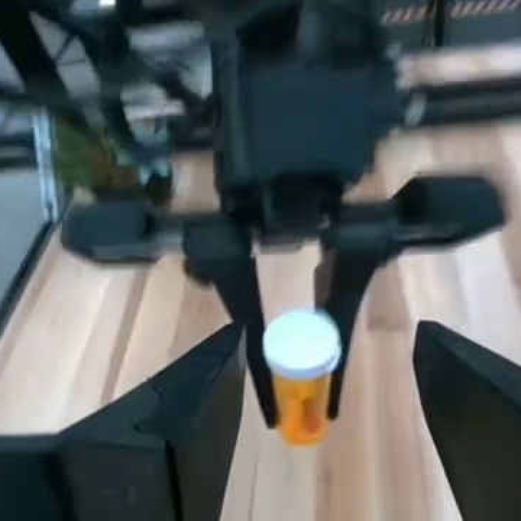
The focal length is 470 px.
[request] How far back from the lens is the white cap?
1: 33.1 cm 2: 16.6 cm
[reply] 2: 16.6 cm
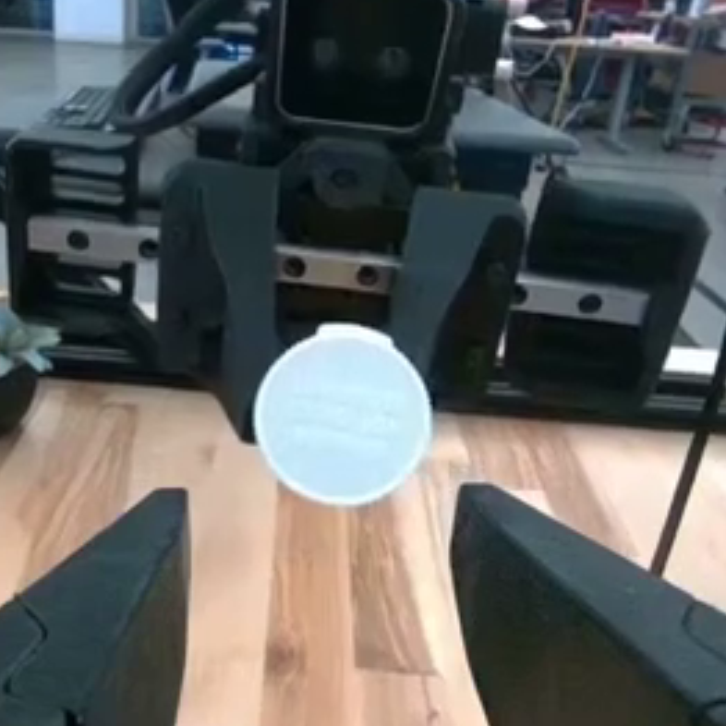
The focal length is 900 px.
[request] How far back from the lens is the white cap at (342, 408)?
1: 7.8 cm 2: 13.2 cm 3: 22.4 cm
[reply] 2: 13.2 cm
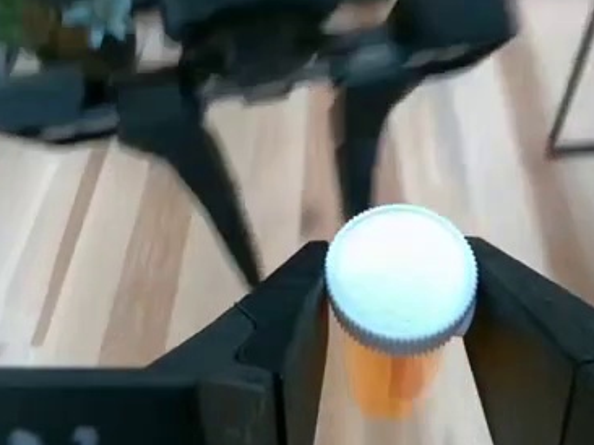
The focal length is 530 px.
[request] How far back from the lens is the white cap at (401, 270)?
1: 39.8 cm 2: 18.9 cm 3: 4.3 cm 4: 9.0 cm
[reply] 4: 9.0 cm
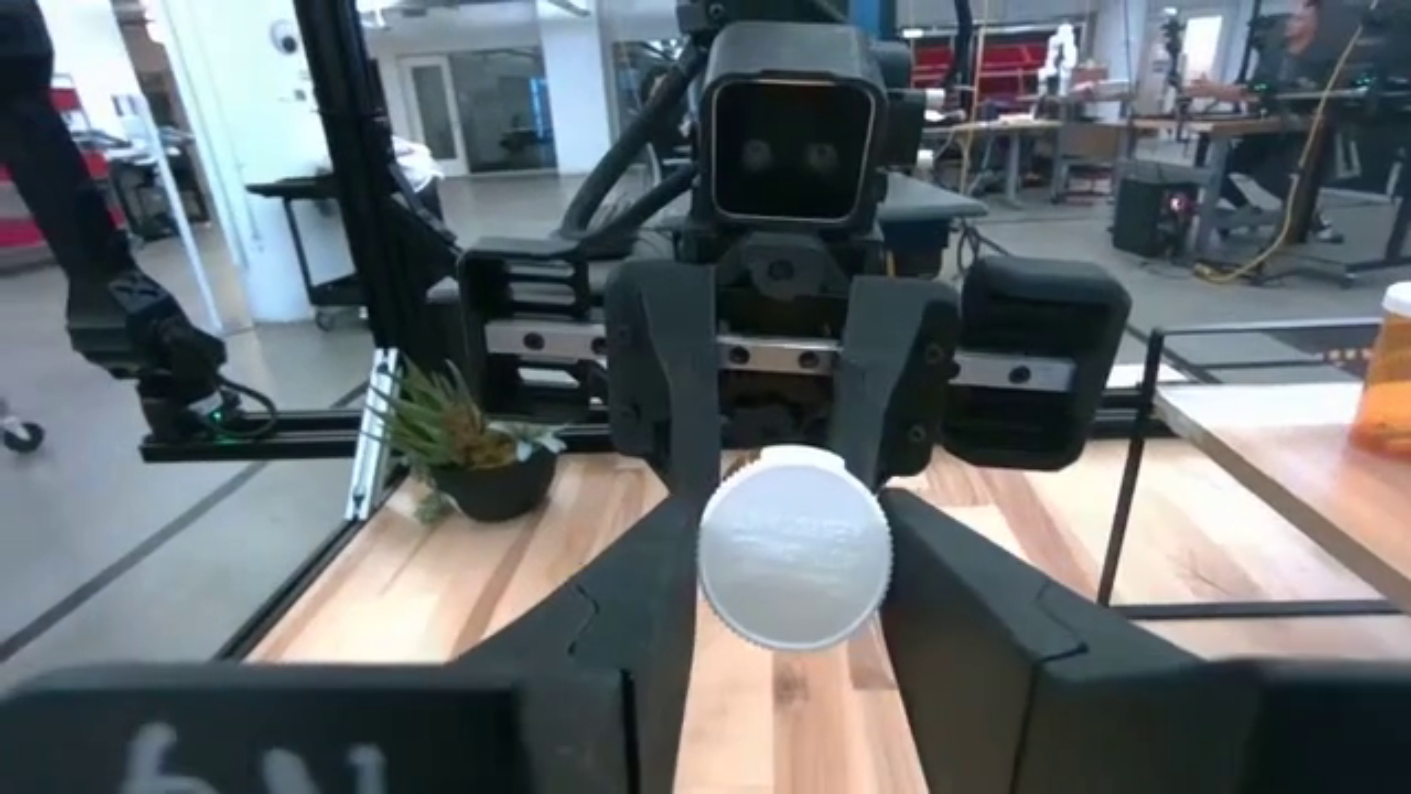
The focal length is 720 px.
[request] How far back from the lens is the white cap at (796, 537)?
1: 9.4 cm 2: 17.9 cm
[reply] 1: 9.4 cm
